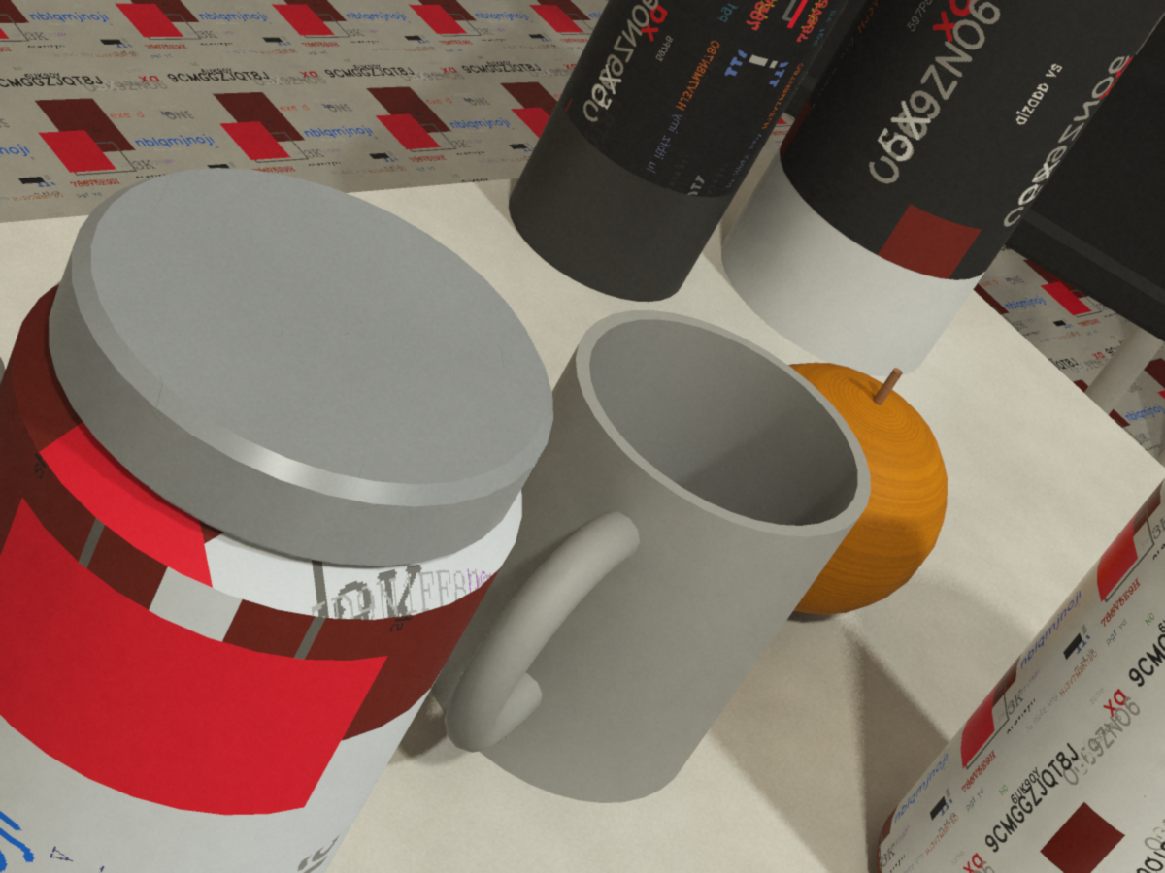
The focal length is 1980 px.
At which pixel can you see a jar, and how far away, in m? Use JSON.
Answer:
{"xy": [243, 520], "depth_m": 0.249}

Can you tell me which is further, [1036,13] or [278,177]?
[1036,13]

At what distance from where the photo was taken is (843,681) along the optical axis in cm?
49.7

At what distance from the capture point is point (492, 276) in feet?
1.868

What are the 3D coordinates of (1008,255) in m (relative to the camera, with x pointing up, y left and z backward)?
(0.216, -0.507, -2.359)

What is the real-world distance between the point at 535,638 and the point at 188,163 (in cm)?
144.6

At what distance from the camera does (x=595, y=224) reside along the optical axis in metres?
0.577

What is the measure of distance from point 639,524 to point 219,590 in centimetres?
14.3

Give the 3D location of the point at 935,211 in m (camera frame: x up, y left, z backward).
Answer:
(0.066, -0.104, -0.585)

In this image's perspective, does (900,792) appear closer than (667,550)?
No

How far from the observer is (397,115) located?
1.969 metres

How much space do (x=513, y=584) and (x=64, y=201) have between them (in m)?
1.300

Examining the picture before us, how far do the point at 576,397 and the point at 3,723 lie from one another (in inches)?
5.82

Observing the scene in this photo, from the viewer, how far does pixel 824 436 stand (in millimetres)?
425

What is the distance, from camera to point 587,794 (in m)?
0.424

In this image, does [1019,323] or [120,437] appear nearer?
[120,437]

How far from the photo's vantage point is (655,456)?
1.474 feet

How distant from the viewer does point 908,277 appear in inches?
23.58
